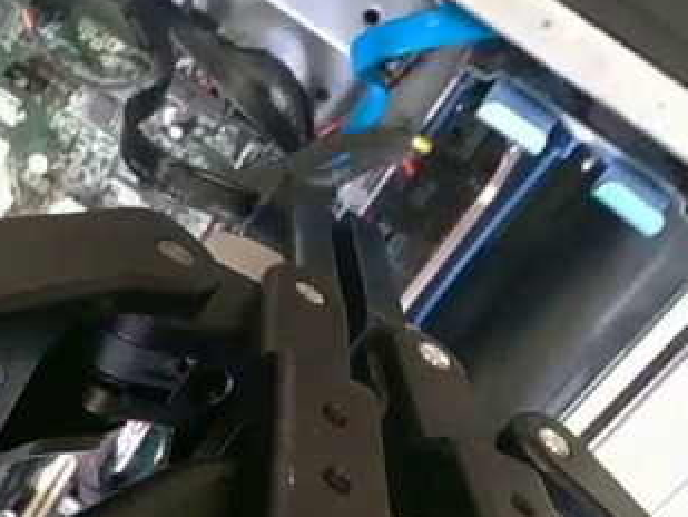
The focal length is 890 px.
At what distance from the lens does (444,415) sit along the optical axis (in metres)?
0.115

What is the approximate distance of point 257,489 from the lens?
0.270 feet

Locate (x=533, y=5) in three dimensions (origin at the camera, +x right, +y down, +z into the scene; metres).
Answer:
(0.037, -0.049, 0.175)

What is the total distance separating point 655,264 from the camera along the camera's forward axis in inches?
9.00

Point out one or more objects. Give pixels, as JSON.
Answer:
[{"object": "light blue cable", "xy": [406, 47]}]

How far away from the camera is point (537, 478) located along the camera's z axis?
103mm

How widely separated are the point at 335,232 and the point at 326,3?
11.7 centimetres

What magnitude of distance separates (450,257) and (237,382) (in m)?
0.122

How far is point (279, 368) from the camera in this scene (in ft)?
0.325

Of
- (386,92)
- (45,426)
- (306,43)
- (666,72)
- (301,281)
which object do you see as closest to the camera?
(45,426)

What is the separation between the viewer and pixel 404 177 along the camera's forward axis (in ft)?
0.674

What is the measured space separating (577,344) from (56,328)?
0.175 m

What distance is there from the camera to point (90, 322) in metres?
0.102

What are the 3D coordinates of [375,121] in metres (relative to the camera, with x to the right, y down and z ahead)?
(0.008, -0.038, 0.247)

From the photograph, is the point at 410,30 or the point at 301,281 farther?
the point at 410,30

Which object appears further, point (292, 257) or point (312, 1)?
point (312, 1)

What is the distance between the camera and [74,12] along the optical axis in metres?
0.348

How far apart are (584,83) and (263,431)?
11.7cm
